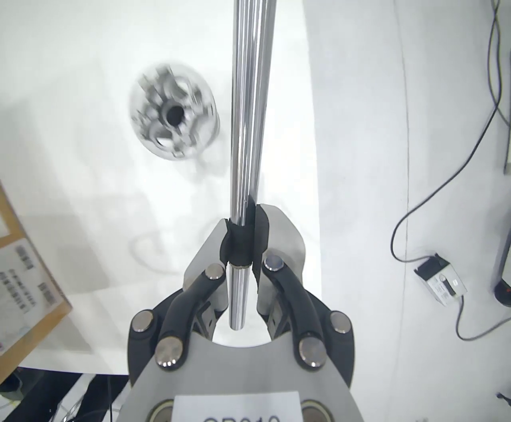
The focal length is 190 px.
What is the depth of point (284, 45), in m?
0.157
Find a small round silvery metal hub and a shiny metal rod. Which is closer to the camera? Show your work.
Small round silvery metal hub: at (173, 109), depth ≈ 11.9 cm
Shiny metal rod: at (254, 16), depth ≈ 6.9 cm
Depths: 6.9 < 11.9
Closer to the camera: shiny metal rod
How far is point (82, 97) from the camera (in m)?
0.169
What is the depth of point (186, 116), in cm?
12.0
